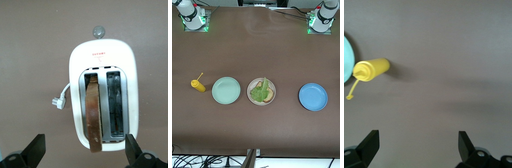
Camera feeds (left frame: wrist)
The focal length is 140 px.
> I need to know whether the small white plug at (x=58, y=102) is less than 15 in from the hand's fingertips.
Yes
